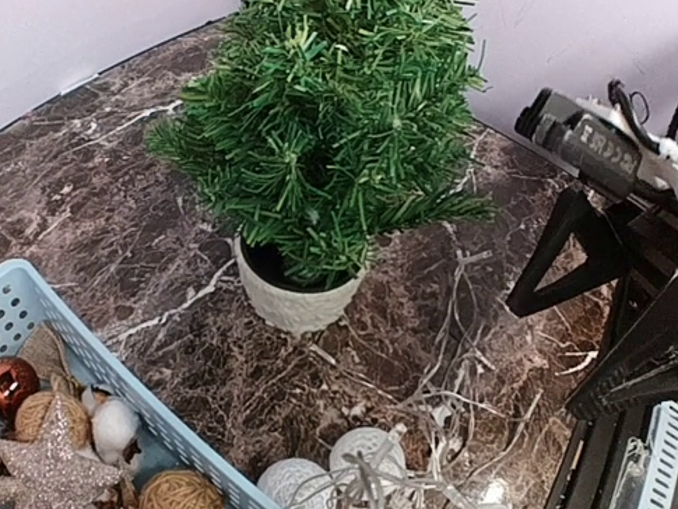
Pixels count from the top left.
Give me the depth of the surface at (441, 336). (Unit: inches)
15.9 inches
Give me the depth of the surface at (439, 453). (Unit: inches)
13.2 inches
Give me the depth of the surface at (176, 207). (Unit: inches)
17.7 inches
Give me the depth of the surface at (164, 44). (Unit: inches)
25.8 inches
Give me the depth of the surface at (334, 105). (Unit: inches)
7.9 inches
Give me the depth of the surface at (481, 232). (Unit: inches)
19.4 inches
